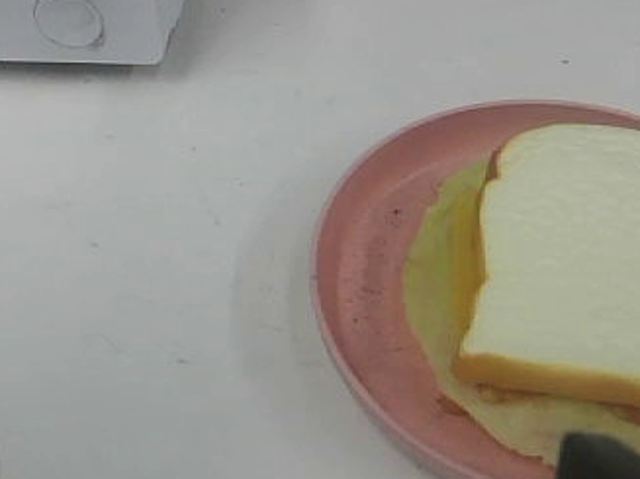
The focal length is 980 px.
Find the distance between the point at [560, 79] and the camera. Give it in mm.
Roughly 540 millimetres.

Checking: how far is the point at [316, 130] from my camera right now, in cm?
Roughly 51.6 centimetres.

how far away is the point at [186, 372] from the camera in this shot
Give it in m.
Roughly 0.418 metres.

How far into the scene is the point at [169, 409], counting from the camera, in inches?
Roughly 16.0 inches.

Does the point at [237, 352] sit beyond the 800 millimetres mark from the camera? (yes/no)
No.

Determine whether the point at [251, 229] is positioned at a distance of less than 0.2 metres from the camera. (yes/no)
No.

